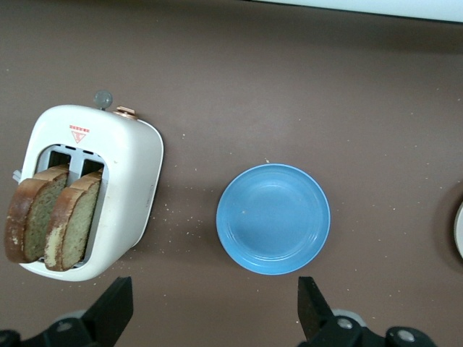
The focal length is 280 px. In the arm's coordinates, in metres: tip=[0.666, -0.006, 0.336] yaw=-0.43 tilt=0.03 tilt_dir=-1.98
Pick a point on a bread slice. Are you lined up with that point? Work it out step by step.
Bread slice: at (36, 194)
Going straight down, the gripper lands at: (228, 191)
Error right in the picture ≈ -0.194 m
Error up in the picture ≈ 0.033 m
Picture right, in the arm's axes = (cos(yaw), sin(yaw)) = (cos(-0.43), sin(-0.43)) = (0.909, -0.417)
Picture up, in the arm's axes = (-sin(yaw), cos(yaw)) = (0.417, 0.909)
Move = error right · picture right + error up · picture up = -0.194 · (0.909, -0.417) + 0.033 · (0.417, 0.909) = (-0.163, 0.111) m
New position = tip + move = (0.666, -0.006) + (-0.163, 0.111) = (0.503, 0.105) m
Distance to move = √((-0.163)² + 0.111²) = 0.197 m
Lined up (within 0.02 m)? 0.197 ≥ 0.02, so no
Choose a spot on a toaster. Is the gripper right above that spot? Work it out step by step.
Toaster: at (90, 139)
Going straight down, the gripper lands at: (228, 191)
Error right in the picture ≈ -0.160 m
Error up in the picture ≈ 0.090 m
Picture right, in the arm's axes = (cos(yaw), sin(yaw)) = (cos(-0.43), sin(-0.43)) = (0.909, -0.417)
Picture up, in the arm's axes = (-sin(yaw), cos(yaw)) = (0.417, 0.909)
Move = error right · picture right + error up · picture up = -0.160 · (0.909, -0.417) + 0.090 · (0.417, 0.909) = (-0.108, 0.149) m
New position = tip + move = (0.666, -0.006) + (-0.108, 0.149) = (0.558, 0.143) m
Distance to move = √((-0.108)² + 0.149²) = 0.184 m
Lined up (within 0.02 m)? 0.184 ≥ 0.02, so no
